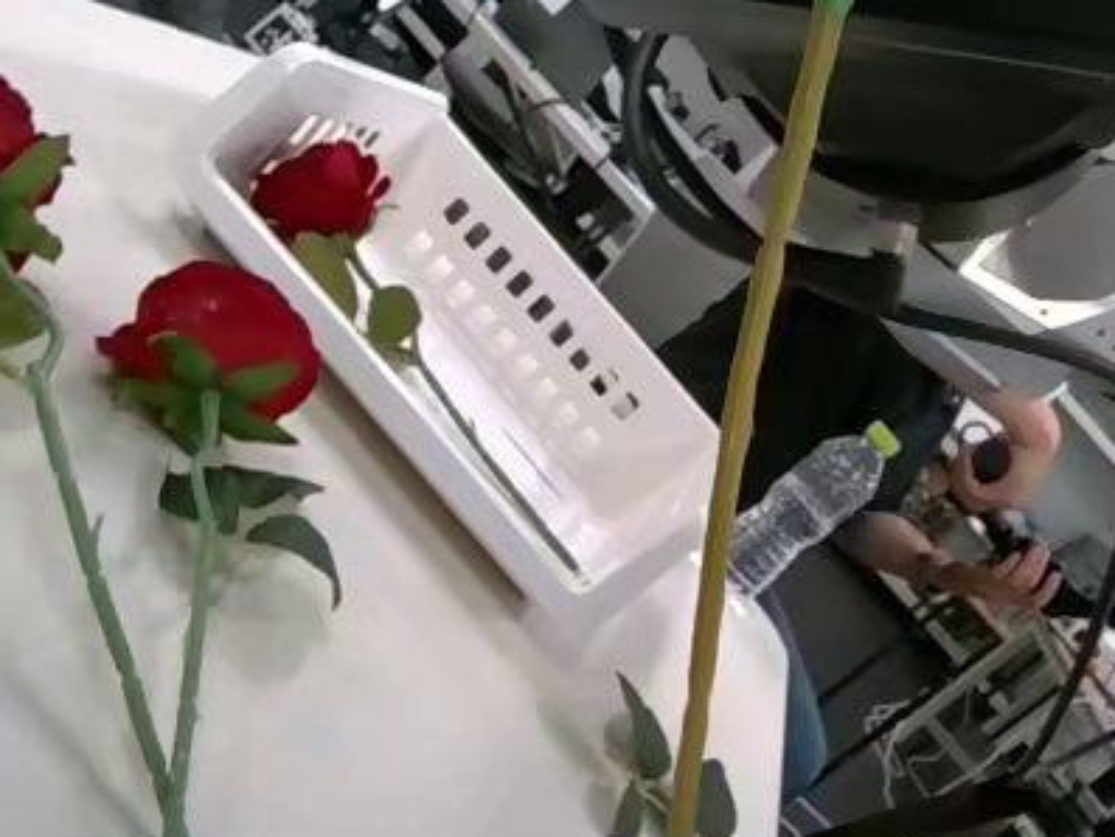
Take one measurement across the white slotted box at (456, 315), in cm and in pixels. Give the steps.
Actual span: about 36.5 cm
Edge pixels: (247, 73), (670, 562)
Apparent span = sqrt((670 - 247)^2 + (562 - 73)^2) = 647 px
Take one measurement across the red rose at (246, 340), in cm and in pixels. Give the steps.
Actual span: about 7.8 cm
Edge pixels: (137, 309), (316, 360)
Apparent span = sqrt((316 - 137)^2 + (360 - 309)^2) = 186 px
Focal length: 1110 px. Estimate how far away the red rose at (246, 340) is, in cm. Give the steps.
Depth = focal length * actual span / apparent span = 1110 * 7.8 / 186 = 46.5 cm
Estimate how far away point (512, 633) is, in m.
0.605
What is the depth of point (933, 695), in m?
4.000
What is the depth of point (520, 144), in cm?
374.8
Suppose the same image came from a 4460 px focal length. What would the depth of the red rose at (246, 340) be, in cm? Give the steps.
Depth = focal length * actual span / apparent span = 4460 * 7.8 / 186 = 187.0 cm
